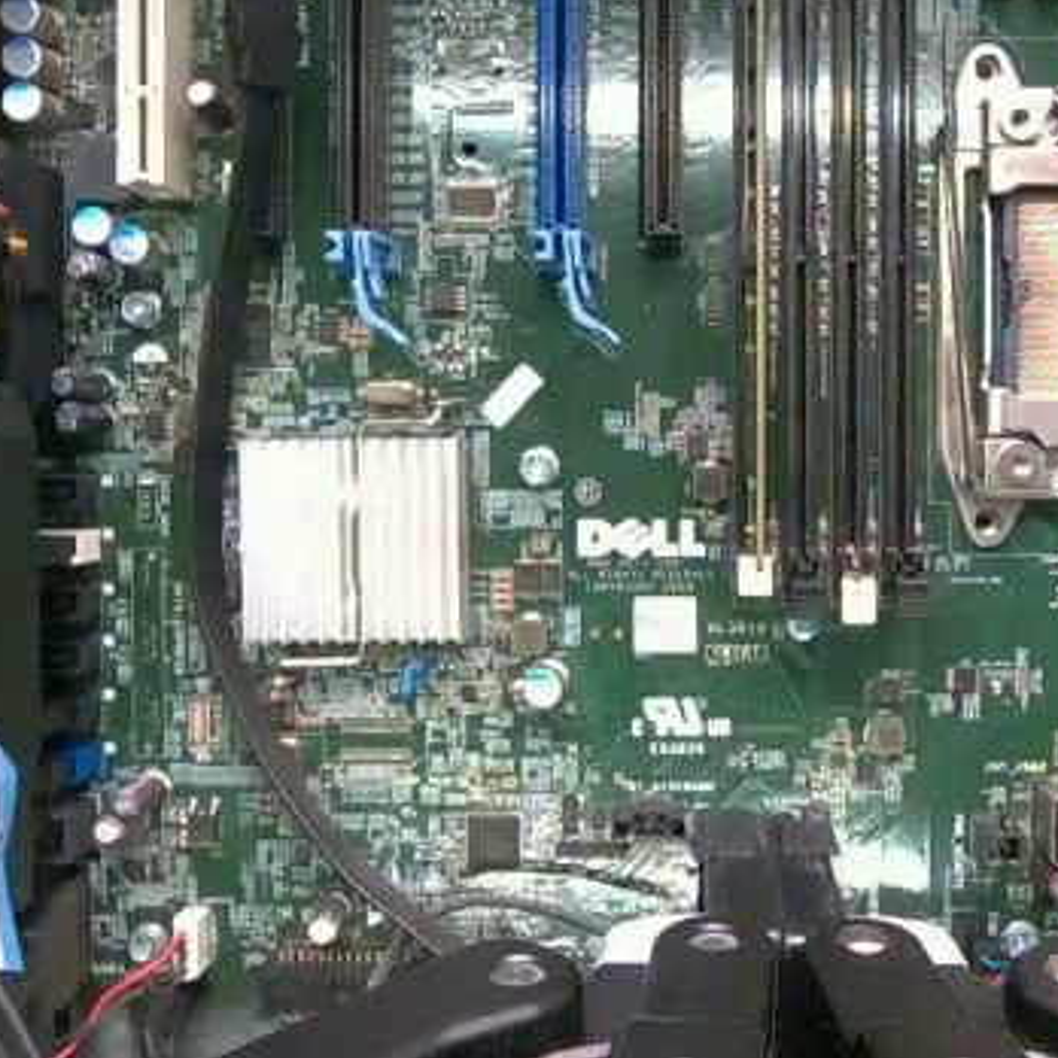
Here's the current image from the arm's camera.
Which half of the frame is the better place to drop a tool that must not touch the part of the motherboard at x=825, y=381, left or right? left
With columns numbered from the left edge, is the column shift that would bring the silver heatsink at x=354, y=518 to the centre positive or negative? positive
